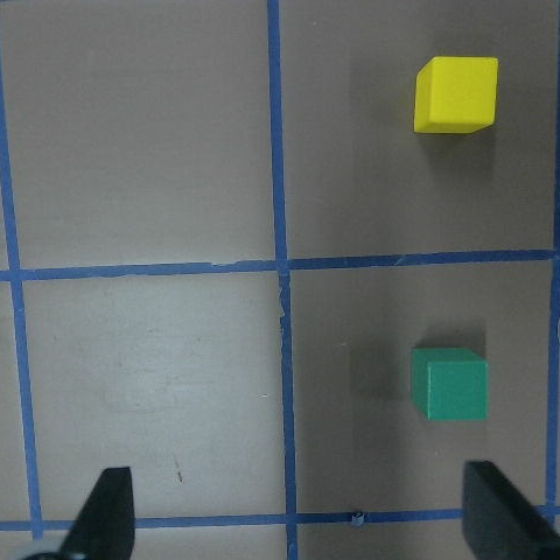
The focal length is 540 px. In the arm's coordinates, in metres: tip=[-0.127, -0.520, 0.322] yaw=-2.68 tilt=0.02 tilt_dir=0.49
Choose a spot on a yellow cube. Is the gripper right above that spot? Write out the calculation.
Yellow cube: at (456, 86)
Going straight down, the gripper lands at: (273, 307)
Offset right in the picture ~ 0.141 m
Offset up in the picture ~ 0.178 m
Picture right, in the arm's axes = (cos(yaw), sin(yaw)) = (cos(-2.68), sin(-2.68)) = (-0.895, -0.445)
Picture up, in the arm's axes = (-sin(yaw), cos(yaw)) = (0.445, -0.895)
Move = offset right * picture right + offset up * picture up = 0.141 * (-0.895, -0.445) + 0.178 * (0.445, -0.895) = (-0.047, -0.222) m
Goal = tip + move = (-0.127, -0.520) + (-0.047, -0.222) = (-0.174, -0.742) m
Length of the move = sqrt((-0.047)**2 + (-0.222)**2) = 0.227 m
Lined up (within 0.02 m)? 0.227 >= 0.02, so no
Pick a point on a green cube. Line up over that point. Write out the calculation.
Green cube: at (449, 376)
Going straight down, the gripper lands at: (273, 307)
Offset right in the picture ~ 0.143 m
Offset up in the picture ~ -0.051 m
Picture right, in the arm's axes = (cos(yaw), sin(yaw)) = (cos(-2.68), sin(-2.68)) = (-0.895, -0.445)
Picture up, in the arm's axes = (-sin(yaw), cos(yaw)) = (0.445, -0.895)
Move = offset right * picture right + offset up * picture up = 0.143 * (-0.895, -0.445) + (-0.051) * (0.445, -0.895) = (-0.151, -0.018) m
Goal = tip + move = (-0.127, -0.520) + (-0.151, -0.018) = (-0.278, -0.538) m
Length of the move = sqrt((-0.151)**2 + (-0.018)**2) = 0.152 m
Lined up to begin with (within 0.02 m)? 0.152 >= 0.02, so no
